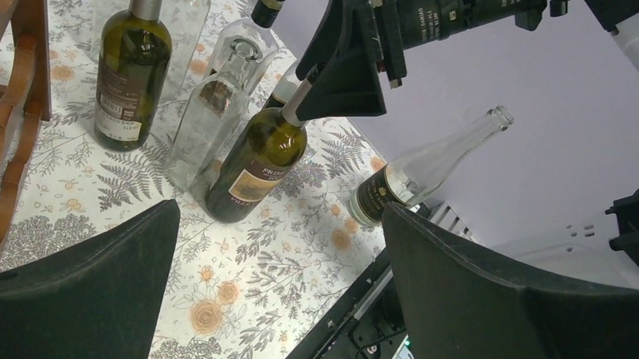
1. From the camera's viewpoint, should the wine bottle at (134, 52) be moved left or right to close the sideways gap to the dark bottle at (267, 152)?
Right
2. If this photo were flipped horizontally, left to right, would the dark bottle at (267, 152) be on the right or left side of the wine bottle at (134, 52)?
Left
